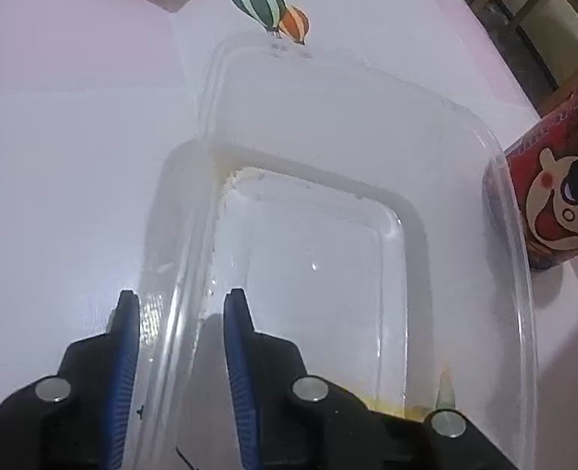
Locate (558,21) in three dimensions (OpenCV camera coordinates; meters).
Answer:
(1.001, -0.692, 1.287)

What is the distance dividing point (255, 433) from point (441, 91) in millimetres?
212

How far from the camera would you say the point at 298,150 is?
0.175m

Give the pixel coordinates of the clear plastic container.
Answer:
(338, 240)

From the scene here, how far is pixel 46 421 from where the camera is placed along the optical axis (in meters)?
0.065

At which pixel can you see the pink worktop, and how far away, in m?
[48, 77], 0.143 m

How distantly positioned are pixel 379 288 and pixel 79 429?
0.391 feet

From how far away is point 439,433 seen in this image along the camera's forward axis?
0.237 ft

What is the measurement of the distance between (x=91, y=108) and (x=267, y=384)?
4.53 inches

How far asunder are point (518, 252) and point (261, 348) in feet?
0.540

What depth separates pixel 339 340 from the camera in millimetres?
150

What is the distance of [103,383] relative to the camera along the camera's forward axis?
78 mm

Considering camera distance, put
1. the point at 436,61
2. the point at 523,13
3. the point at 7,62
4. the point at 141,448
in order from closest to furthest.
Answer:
1. the point at 141,448
2. the point at 7,62
3. the point at 436,61
4. the point at 523,13

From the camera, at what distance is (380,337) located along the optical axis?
15.7 centimetres

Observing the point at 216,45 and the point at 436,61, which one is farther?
the point at 436,61

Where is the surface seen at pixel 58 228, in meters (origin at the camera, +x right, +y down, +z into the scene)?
(-0.069, -0.001, 0.125)

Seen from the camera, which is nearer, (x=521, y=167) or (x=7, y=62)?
(x=7, y=62)

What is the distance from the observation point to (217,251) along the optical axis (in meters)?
0.145

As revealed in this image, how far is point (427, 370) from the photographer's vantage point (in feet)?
0.526
